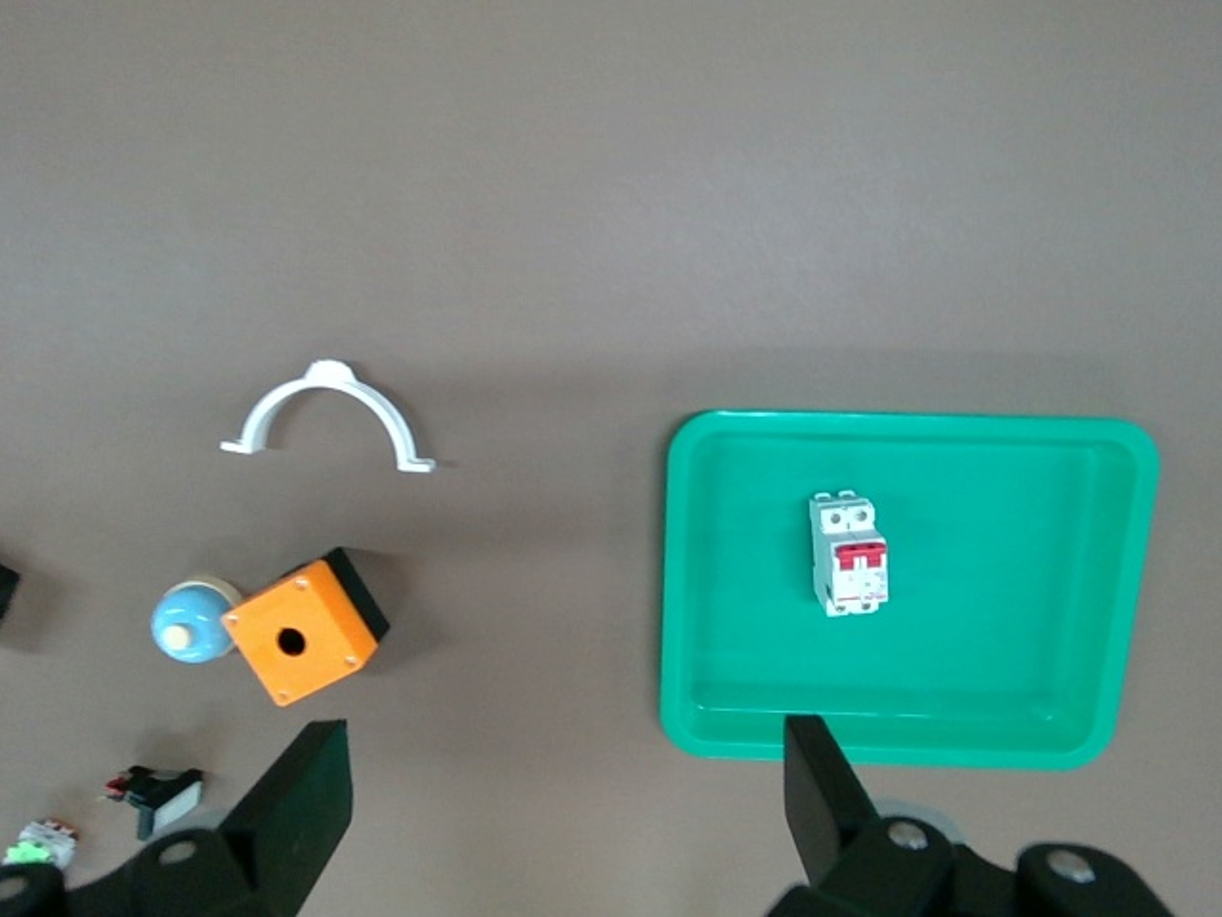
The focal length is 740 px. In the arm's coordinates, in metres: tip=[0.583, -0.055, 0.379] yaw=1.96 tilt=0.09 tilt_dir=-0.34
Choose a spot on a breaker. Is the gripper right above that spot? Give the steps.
Breaker: at (850, 549)
Going straight down, the gripper lands at: (628, 446)
Error right in the picture ≈ 0.145 m
Error up in the picture ≈ -0.055 m
Picture right, in the arm's axes = (cos(yaw), sin(yaw)) = (cos(1.96), sin(1.96)) = (-0.379, 0.925)
Picture up, in the arm's axes = (-sin(yaw), cos(yaw)) = (-0.925, -0.379)
Move = error right × picture right + error up × picture up = 0.145 × (-0.379, 0.925) + (-0.055) × (-0.925, -0.379) = (-0.004, 0.155) m
Goal = tip + move = (0.583, -0.055) + (-0.004, 0.155) = (0.579, 0.100) m
Distance to move = √((-0.004)² + 0.155²) = 0.155 m
Lined up (within 0.02 m)? 0.155 ≥ 0.02, so no
